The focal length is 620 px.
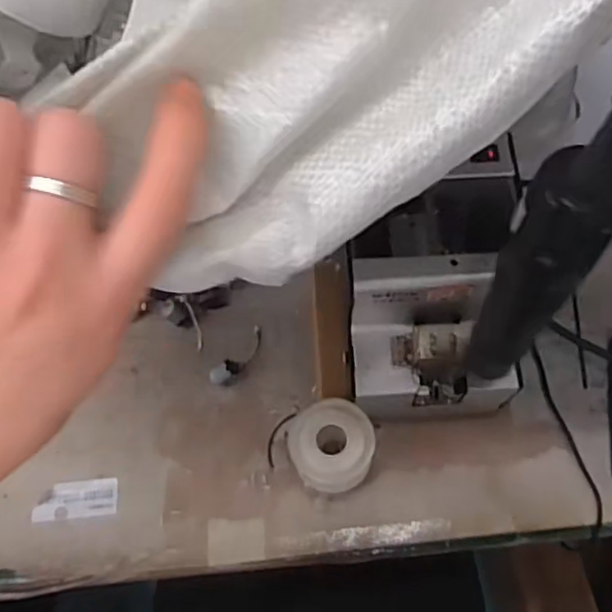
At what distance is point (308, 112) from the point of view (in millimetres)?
215

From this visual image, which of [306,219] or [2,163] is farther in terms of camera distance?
[306,219]

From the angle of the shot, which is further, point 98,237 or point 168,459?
point 168,459

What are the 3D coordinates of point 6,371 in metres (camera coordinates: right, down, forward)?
(-0.094, 0.021, 0.195)

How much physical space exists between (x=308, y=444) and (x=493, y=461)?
0.165 metres

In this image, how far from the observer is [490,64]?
0.679 feet

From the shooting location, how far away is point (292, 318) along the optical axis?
569 mm

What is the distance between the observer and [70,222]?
0.193 m

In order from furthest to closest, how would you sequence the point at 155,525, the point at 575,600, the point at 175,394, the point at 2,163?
the point at 575,600 > the point at 175,394 > the point at 155,525 > the point at 2,163

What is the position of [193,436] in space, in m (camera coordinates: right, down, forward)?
(-0.097, 0.112, 0.529)

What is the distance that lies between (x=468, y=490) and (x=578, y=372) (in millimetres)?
146

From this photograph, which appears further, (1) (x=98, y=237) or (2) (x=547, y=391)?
(2) (x=547, y=391)

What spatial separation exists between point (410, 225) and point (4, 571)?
1.363ft

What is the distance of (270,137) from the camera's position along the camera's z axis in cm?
22.0

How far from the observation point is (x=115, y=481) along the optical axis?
0.511 metres

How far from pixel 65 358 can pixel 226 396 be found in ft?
1.125

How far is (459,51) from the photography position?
0.217 meters

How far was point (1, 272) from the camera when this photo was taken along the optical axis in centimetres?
19.0

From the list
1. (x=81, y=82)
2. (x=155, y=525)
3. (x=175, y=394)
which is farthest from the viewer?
(x=175, y=394)

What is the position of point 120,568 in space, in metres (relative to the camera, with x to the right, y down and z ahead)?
(-0.146, 0.206, 0.479)

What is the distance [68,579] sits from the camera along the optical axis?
0.481 m

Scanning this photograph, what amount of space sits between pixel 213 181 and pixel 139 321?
367mm

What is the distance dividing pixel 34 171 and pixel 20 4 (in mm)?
74
